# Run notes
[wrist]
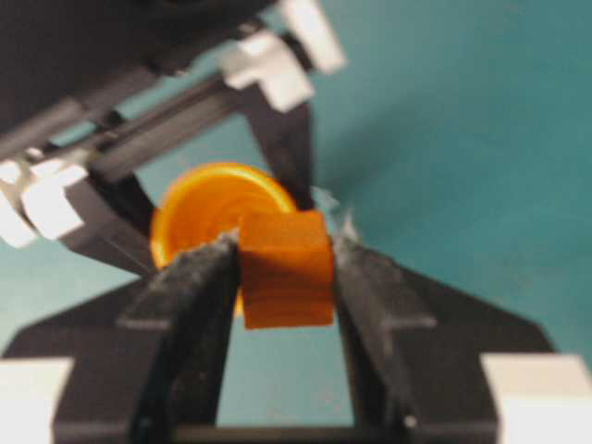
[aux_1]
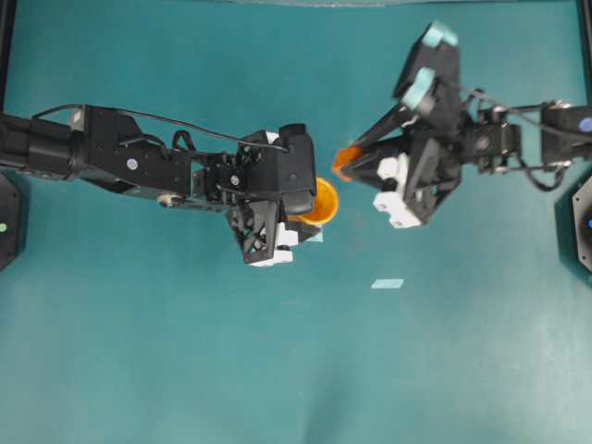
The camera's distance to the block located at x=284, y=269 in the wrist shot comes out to 141 millimeters.
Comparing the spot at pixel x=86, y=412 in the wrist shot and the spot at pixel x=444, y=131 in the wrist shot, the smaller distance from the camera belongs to the spot at pixel x=86, y=412 in the wrist shot.
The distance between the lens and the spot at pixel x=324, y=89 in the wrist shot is 380 millimeters.
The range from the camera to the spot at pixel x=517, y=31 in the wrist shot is 358 millimeters.
